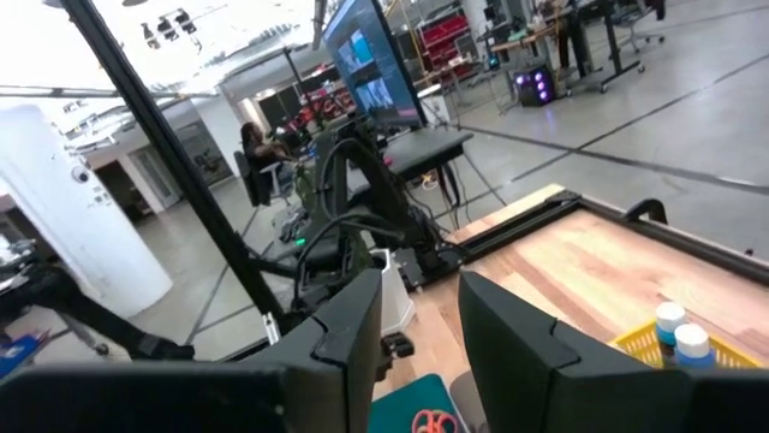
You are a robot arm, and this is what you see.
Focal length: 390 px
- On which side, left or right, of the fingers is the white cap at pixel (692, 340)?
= right
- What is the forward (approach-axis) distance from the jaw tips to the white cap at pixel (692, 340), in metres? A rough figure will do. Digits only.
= 0.23
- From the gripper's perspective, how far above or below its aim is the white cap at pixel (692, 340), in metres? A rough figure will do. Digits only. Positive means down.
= 0.20
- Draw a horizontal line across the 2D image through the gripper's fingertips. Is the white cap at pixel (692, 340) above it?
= no
